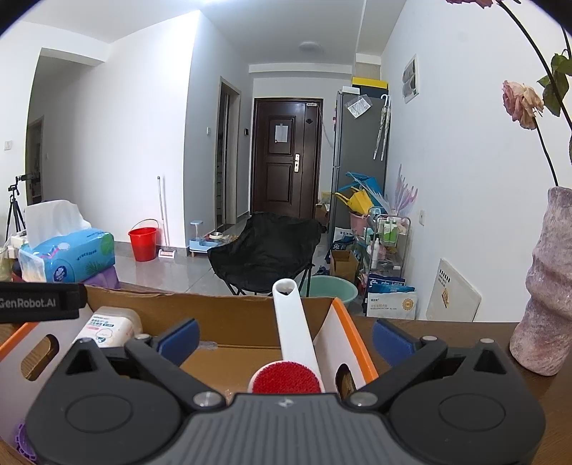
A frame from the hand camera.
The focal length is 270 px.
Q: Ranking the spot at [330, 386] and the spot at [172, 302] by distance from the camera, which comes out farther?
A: Comparing how far the spot at [330, 386] and the spot at [172, 302] are from the camera, the farther is the spot at [172, 302].
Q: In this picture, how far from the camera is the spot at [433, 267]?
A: The depth of the spot at [433, 267] is 1.28 metres.
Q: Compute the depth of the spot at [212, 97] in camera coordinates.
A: In this image, the depth of the spot at [212, 97] is roughly 2.67 metres.
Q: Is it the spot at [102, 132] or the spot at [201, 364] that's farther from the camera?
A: Of the spot at [102, 132] and the spot at [201, 364], the camera is farther from the spot at [102, 132].
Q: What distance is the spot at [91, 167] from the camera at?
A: The camera sees the spot at [91, 167] at a depth of 2.49 metres.
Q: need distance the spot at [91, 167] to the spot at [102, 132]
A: The straight-line distance between the spot at [91, 167] and the spot at [102, 132] is 0.46 metres.
